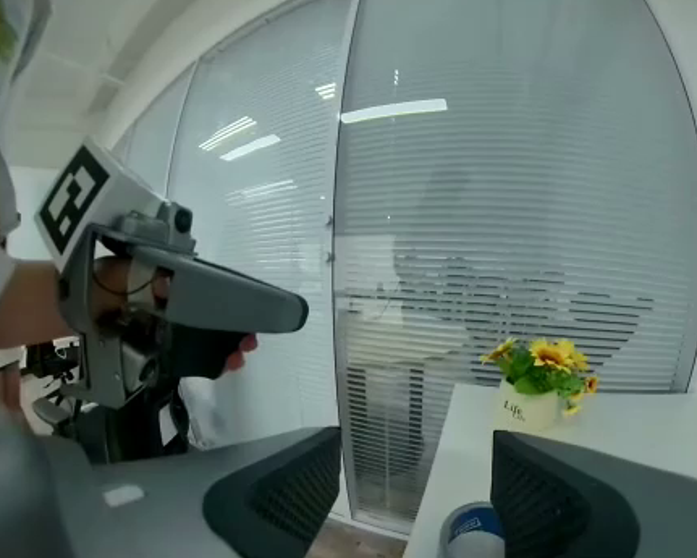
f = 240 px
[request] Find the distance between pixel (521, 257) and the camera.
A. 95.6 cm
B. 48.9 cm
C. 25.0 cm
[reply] B.
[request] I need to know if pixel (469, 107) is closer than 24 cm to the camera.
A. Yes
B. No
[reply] B.
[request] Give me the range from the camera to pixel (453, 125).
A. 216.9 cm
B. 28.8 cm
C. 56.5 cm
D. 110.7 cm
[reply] C.
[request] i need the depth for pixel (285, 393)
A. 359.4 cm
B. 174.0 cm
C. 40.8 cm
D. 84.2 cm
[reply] D.
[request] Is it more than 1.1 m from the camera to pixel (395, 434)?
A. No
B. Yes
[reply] A.
